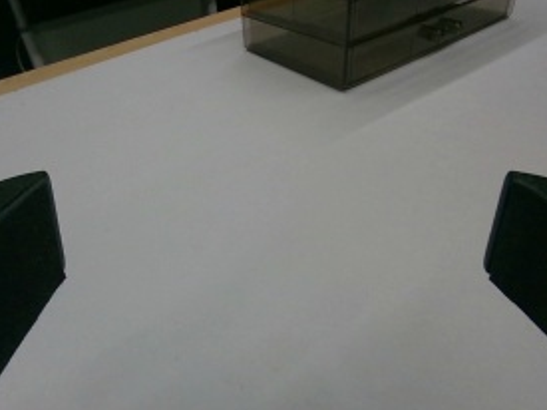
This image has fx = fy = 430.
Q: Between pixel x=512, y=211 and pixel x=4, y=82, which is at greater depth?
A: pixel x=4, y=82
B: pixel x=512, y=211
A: A
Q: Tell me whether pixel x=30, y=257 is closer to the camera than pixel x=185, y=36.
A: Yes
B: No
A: A
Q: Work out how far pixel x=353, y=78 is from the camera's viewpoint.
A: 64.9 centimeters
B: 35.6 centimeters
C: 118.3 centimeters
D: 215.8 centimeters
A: B
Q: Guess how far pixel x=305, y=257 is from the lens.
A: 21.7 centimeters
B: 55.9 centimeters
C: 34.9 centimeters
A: A
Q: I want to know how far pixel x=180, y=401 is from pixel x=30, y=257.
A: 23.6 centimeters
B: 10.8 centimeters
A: B
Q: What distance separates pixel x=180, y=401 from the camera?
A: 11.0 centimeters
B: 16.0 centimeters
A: B
